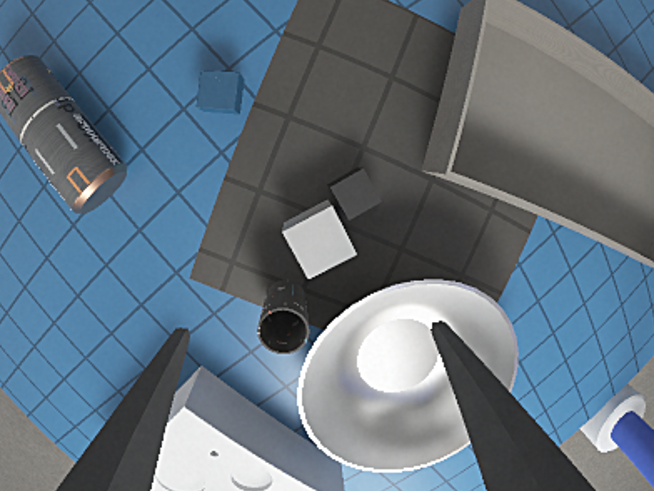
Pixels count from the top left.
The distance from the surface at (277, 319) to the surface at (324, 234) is 0.08 m.
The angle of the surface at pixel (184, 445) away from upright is 90°.
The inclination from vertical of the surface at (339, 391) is 48°.
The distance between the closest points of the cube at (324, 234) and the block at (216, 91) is 0.09 m.
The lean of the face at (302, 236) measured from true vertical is 90°.
